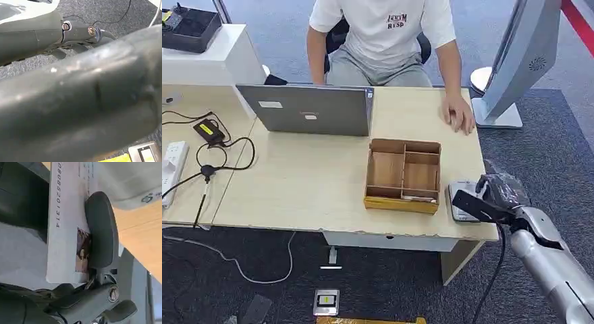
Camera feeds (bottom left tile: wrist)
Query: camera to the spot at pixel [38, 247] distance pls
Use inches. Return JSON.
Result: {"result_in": 71.8}
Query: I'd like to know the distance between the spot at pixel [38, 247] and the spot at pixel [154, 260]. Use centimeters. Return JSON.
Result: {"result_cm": 157.8}
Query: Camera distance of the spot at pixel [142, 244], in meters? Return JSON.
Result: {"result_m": 0.276}
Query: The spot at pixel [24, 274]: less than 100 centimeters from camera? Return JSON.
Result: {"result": false}
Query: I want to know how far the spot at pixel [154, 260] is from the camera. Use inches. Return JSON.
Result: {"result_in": 12.2}
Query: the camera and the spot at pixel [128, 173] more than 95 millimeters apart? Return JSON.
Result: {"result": true}
